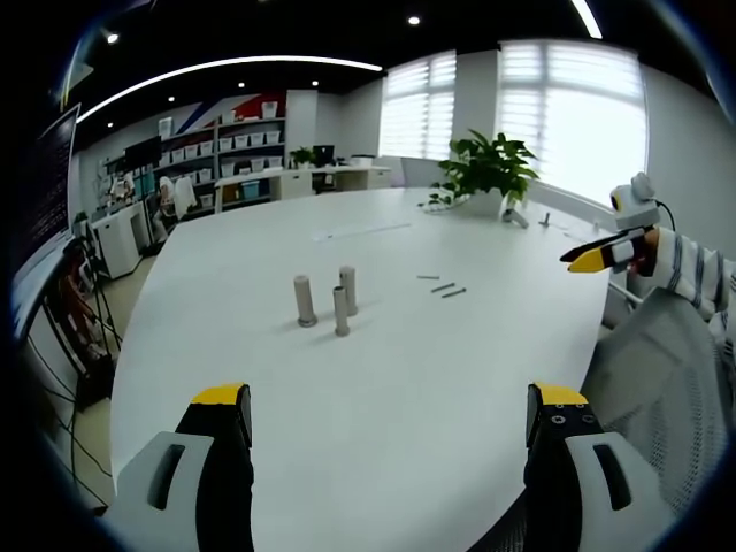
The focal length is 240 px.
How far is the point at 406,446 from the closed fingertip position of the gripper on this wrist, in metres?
0.10

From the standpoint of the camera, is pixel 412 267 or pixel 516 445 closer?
pixel 516 445

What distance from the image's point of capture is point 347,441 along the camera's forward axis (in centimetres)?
17.4

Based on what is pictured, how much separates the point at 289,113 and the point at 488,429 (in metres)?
5.86

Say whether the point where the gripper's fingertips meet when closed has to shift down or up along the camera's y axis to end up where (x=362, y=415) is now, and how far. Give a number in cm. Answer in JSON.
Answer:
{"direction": "down", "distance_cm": 6.4}

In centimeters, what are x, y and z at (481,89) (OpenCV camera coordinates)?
(115.3, -228.4, 206.1)

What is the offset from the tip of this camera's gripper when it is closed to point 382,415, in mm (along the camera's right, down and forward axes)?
(-5, 64, 84)

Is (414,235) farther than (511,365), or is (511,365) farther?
(414,235)

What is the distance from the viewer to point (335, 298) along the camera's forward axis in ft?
0.87

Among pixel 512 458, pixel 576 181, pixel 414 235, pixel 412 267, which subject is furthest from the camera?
pixel 576 181

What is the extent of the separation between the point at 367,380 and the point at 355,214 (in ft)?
2.10

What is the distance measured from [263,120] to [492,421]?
5491 mm

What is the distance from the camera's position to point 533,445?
0.216ft

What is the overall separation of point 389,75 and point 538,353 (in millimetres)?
4940

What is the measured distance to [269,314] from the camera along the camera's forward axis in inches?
12.36

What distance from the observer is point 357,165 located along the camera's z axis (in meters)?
3.58

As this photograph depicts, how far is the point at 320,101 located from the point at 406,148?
113.89 inches

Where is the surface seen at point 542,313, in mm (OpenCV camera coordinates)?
(264, 54, 345)

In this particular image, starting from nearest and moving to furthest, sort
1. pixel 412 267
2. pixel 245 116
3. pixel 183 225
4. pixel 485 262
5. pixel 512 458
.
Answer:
pixel 512 458
pixel 412 267
pixel 485 262
pixel 183 225
pixel 245 116

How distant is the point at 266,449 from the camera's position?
15.4 cm

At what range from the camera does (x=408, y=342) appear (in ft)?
0.94

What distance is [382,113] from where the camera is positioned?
3.76 m

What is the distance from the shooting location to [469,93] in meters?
2.21

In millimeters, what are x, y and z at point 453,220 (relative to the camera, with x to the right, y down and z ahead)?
(238, -209, 797)

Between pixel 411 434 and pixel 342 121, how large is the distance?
20.480 ft

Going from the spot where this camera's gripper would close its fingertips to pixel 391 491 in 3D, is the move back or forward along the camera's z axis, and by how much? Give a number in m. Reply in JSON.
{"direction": "forward", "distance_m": 0.020}

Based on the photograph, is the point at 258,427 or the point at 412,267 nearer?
the point at 258,427
